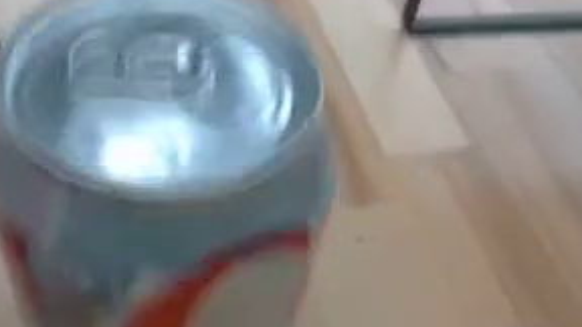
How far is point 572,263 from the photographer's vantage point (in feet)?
0.850

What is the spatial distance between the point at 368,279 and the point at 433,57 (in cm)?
14.5

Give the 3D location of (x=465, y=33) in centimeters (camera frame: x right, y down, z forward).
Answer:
(9.0, -6.6, 35.9)

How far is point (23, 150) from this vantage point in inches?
4.04

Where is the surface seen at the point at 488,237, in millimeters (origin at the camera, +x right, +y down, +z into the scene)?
(76, 29, 262)

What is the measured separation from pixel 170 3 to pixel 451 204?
176 millimetres

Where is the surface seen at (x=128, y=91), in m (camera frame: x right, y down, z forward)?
(-0.028, -0.012, 0.113)

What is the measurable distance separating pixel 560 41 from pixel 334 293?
215mm

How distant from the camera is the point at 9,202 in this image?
108 millimetres

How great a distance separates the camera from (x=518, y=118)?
1.040 feet

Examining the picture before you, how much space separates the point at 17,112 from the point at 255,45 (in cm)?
4.4

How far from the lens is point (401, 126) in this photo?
301mm

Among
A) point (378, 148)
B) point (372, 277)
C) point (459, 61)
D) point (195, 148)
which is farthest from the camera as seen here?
point (459, 61)

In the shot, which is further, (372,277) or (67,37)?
(372,277)

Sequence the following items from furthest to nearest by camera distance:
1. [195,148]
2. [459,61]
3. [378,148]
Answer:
[459,61], [378,148], [195,148]

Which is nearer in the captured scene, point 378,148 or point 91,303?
point 91,303

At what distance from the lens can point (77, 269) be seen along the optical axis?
10.7cm

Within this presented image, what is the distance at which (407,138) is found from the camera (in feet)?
0.971

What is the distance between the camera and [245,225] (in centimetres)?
11.0

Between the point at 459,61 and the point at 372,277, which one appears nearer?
the point at 372,277

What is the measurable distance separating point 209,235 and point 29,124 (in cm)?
3.4

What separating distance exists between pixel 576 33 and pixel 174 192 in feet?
1.080

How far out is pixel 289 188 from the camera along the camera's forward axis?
11.5 cm
